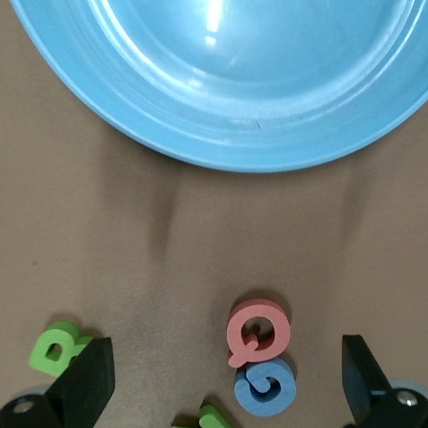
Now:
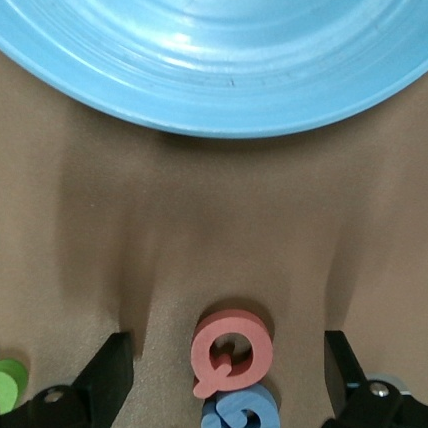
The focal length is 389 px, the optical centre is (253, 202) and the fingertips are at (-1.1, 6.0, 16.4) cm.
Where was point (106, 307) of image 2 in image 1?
[160, 297]
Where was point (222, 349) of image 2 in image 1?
[250, 330]
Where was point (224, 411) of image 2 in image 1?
[252, 378]
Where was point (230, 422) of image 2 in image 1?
[257, 386]
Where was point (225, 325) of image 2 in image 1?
[253, 311]
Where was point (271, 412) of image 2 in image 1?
[289, 379]
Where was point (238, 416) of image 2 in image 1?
[263, 382]
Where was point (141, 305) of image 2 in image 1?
[186, 295]
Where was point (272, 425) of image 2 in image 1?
[290, 390]
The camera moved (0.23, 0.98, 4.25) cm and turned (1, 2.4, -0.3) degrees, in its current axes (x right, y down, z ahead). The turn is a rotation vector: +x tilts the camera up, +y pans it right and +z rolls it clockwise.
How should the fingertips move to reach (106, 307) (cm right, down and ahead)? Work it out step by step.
Same point in image 1: (160, 297)
Lens distortion: small
Without the rotation = (160, 297) rotated by (-1, -2.4, 0.3) degrees = (142, 305)
Parallax in x = 142 - 106 = 36 px
Pixels from centre = 142 - 253 = -111 px
Depth = (focal length * move right - pixels from centre * move ahead) / parallax = (389 * 0.23 - (-111) * 4.25) / 36 = (89.47 - (-471.75)) / 36 = 561.22 / 36 = 15.6 cm
Right of the camera = (x - centre x) * depth / focal length = (106 - 253) * 15.6 / 389 = -5.9 cm
Down from the camera = (y - centre y) * depth / focal length = (307 - 202) * 15.6 / 389 = 4.2 cm
From the fingertips = (right, down, depth) - fingertips = (-5.9, 4.2, 15.6) - (-1.1, 6.0, 16.4) = (-4.8, -1.8, -0.8) cm
If I closed now, would that point be between the fingertips? no
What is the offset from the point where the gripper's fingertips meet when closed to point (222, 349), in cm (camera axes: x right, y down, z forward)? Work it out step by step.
Same point in image 1: (250, 330)
Lens distortion: small
Without the rotation = (250, 330) rotated by (-1, -2.4, 0.3) degrees = (233, 338)
Parallax in x = 233 - 222 = 11 px
Pixels from centre = 233 - 253 = -20 px
Depth = (focal length * move right - pixels from centre * move ahead) / parallax = (389 * 0.23 - (-20) * 4.25) / 11 = (89.47 - (-85)) / 11 = 174.47 / 11 = 15.9 cm
Right of the camera = (x - centre x) * depth / focal length = (222 - 253) * 15.9 / 389 = -1.3 cm
Down from the camera = (y - centre y) * depth / focal length = (349 - 202) * 15.9 / 389 = 6.0 cm
From the fingertips = (right, down, depth) - fingertips = (-1.3, 6.0, 15.9) - (-1.1, 6.0, 16.4) = (-0.2, 0.0, -0.5) cm
If I closed now, would that point be between the fingertips? yes
